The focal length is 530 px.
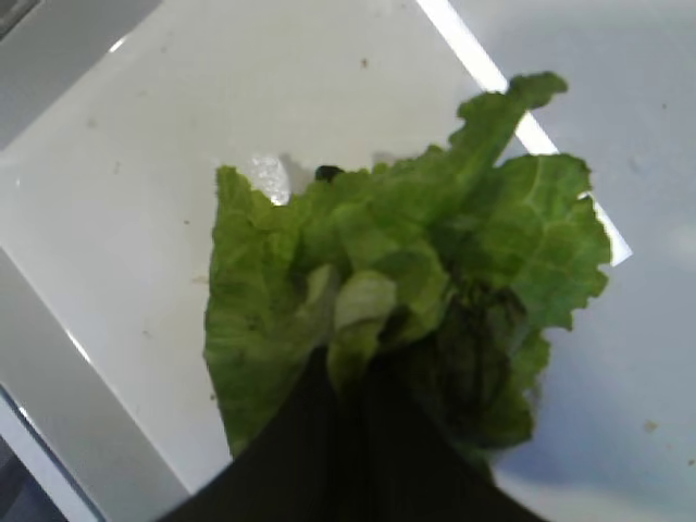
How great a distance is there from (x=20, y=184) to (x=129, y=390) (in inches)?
2.97

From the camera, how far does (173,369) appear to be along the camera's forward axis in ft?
0.570

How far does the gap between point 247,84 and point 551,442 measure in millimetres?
140

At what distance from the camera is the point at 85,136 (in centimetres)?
16.6

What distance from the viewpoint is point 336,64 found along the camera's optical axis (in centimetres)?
15.2

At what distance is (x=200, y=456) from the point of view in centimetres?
7.6

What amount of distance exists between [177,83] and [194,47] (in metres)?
0.012

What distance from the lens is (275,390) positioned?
0.097m

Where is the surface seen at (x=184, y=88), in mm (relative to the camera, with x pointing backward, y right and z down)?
(-159, -50, -46)

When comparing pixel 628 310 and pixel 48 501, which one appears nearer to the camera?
pixel 628 310

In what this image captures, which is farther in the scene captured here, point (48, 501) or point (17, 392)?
point (48, 501)

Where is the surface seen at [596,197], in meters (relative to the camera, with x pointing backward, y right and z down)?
(-0.149, 0.068, -0.013)

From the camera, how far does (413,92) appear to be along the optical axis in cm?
15.1

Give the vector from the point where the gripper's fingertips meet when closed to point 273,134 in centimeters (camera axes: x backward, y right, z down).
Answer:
(-3.8, -2.3, -6.6)

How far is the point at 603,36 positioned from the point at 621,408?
4.13 inches

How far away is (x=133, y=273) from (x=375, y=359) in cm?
10.6

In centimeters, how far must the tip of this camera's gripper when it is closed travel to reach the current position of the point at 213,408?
7.4

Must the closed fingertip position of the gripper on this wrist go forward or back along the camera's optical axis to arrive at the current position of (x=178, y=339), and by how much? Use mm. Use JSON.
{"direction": "forward", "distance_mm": 53}

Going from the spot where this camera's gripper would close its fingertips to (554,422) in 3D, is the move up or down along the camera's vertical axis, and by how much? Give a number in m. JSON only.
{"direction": "down", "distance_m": 0.020}

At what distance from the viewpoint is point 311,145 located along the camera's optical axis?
0.157 m

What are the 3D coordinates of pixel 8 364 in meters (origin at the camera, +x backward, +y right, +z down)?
(-0.159, -0.102, 0.036)

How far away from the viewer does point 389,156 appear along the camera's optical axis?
154mm

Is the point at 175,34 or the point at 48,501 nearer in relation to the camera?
the point at 175,34

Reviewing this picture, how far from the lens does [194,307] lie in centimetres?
16.9
